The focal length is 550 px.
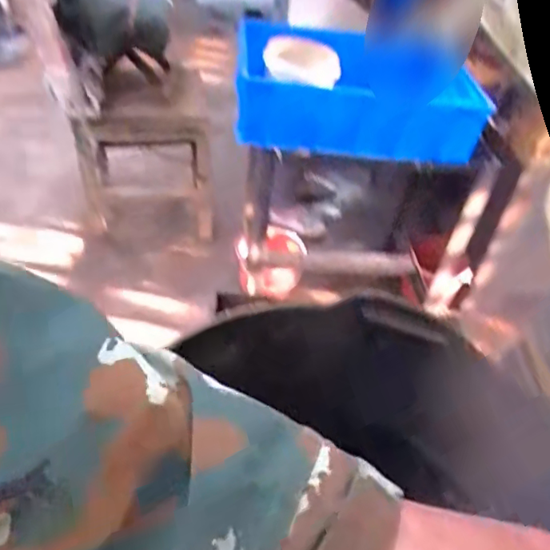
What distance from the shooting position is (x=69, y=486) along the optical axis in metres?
0.210

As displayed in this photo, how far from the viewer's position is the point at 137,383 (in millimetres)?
220

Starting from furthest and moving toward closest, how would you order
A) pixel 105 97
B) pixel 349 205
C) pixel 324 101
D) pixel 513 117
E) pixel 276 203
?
1. pixel 349 205
2. pixel 276 203
3. pixel 105 97
4. pixel 513 117
5. pixel 324 101

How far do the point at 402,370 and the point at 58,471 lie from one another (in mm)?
356

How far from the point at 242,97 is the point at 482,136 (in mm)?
501

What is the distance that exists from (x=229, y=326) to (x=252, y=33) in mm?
875

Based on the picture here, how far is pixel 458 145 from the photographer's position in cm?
115.9

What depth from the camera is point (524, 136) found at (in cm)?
140.2

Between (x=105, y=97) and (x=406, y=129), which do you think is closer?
(x=406, y=129)

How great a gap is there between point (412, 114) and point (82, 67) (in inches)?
30.11

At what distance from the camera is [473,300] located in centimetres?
178.0

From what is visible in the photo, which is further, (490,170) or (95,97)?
(95,97)

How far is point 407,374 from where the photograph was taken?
1.652ft

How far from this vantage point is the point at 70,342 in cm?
23.1

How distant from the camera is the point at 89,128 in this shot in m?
1.634

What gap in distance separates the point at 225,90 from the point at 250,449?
2.293 metres

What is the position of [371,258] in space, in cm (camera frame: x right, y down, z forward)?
(28.7, -4.9, 163.7)

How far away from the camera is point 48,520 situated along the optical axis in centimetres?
21.4

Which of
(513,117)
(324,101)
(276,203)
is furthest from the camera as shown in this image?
(276,203)

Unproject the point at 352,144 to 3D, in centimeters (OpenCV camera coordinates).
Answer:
(17.1, -29.0, 122.0)

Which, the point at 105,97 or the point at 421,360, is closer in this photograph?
the point at 421,360

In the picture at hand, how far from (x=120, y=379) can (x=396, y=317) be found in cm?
30.9

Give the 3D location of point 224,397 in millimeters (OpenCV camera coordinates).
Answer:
(-21, 50, 225)
